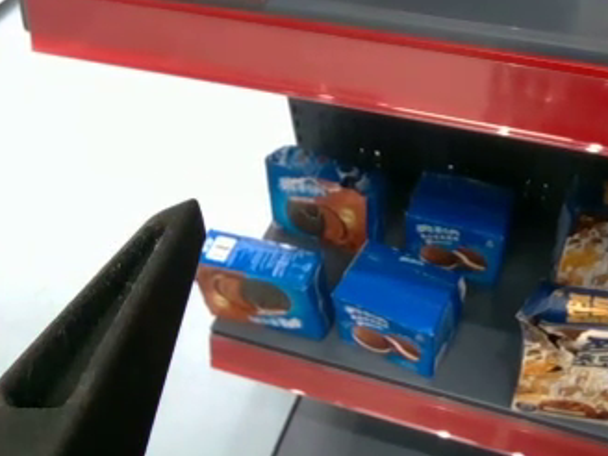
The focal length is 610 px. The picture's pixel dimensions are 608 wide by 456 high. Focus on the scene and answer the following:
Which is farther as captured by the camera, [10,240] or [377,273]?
[10,240]

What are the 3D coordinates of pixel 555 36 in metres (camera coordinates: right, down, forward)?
(0.120, -0.092, 0.277)

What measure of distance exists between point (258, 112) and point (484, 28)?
5.176 feet

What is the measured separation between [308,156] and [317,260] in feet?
0.531

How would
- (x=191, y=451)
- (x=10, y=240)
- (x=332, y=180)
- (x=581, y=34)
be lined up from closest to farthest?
(x=581, y=34)
(x=332, y=180)
(x=191, y=451)
(x=10, y=240)

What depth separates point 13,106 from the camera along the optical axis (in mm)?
2032

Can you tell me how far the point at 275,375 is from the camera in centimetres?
67.2

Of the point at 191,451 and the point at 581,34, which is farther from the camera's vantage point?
the point at 191,451

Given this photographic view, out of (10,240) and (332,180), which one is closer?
(332,180)

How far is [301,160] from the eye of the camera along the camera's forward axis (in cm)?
71.7

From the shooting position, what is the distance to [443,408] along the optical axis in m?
0.594

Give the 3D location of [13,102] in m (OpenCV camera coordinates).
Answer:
(-0.892, -0.388, 2.045)

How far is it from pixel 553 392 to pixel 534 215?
25.1cm

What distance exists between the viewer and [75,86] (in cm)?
205.0

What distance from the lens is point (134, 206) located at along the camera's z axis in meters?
1.699

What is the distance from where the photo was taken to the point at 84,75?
2.071 m

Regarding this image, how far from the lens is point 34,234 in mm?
1697

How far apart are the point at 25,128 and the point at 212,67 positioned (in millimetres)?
1802

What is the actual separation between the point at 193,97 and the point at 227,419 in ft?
3.459

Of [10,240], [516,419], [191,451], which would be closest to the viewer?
[516,419]

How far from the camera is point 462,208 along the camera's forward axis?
64.3 centimetres

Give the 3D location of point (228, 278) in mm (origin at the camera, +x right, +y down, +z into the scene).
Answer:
(-73, 52, 631)

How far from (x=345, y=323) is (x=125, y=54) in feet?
1.141
